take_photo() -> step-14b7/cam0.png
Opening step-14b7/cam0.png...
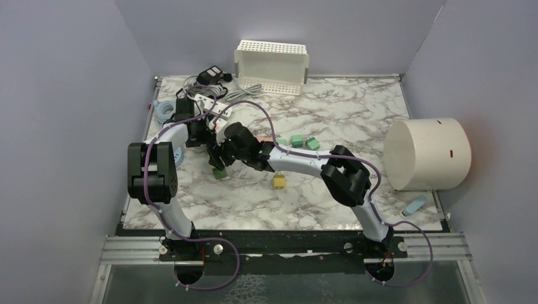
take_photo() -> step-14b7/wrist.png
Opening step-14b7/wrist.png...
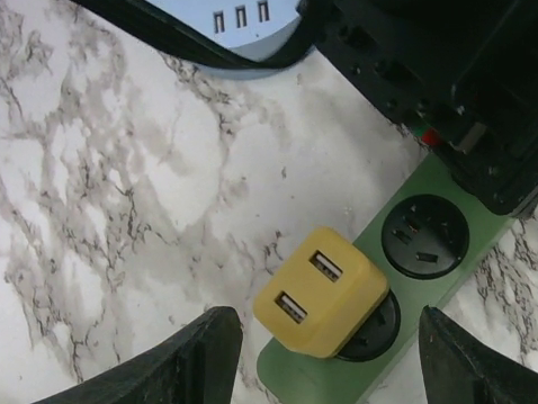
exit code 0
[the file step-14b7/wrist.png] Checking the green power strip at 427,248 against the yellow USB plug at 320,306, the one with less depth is the yellow USB plug.
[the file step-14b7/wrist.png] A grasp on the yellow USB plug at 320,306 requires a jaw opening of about four centimetres.
